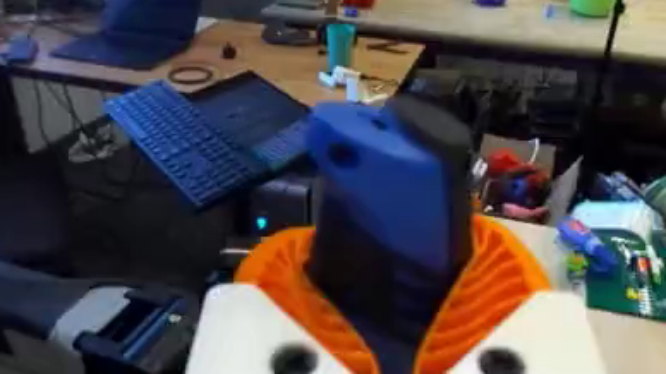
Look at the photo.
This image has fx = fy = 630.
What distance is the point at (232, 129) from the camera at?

111 cm

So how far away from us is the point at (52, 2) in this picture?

213 cm

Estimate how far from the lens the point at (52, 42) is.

186 cm

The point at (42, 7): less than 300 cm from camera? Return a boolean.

true

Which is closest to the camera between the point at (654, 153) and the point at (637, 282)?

the point at (637, 282)

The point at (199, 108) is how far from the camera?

119 cm

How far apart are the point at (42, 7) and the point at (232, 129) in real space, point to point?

137 cm

